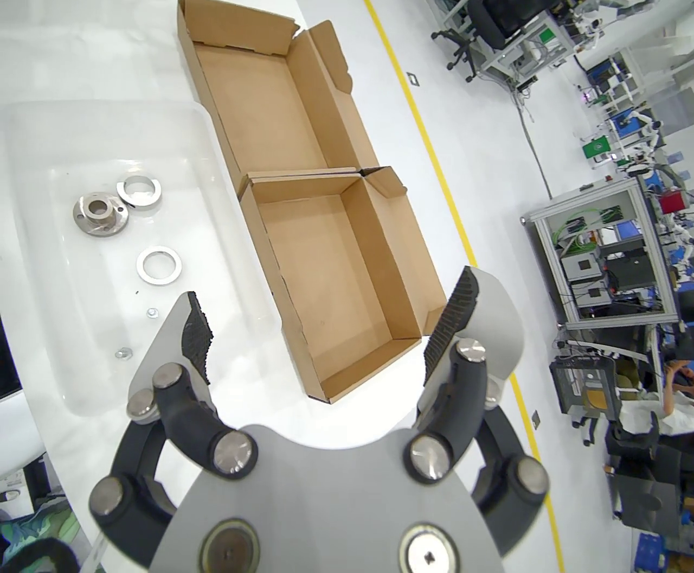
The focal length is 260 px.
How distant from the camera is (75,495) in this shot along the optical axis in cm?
24.8

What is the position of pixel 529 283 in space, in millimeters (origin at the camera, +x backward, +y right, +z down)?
(-2412, 1895, 94)

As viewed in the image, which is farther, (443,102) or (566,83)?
(566,83)

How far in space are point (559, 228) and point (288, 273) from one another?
3210 millimetres

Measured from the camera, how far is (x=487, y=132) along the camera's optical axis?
2634 mm

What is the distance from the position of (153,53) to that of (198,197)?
25.3cm

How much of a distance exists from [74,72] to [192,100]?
0.506 feet

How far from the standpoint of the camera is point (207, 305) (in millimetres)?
356

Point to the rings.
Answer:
(139,190)

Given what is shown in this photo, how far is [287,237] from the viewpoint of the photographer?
0.44 m

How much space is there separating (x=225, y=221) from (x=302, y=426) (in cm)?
32.8

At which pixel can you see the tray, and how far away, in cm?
[50, 325], 27.0 cm

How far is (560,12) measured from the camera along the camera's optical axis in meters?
2.41

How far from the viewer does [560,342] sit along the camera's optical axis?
2.51 m

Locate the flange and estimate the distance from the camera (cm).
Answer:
(101, 216), 29.6 cm

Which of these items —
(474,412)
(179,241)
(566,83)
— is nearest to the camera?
(474,412)

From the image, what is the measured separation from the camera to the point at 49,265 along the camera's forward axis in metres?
0.28

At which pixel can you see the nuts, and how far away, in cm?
(153, 310), 32.2 cm

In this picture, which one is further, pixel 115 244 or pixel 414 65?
pixel 414 65

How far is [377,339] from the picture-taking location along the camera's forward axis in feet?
1.61

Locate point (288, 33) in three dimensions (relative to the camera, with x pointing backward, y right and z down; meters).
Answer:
(-0.489, -0.087, -0.469)
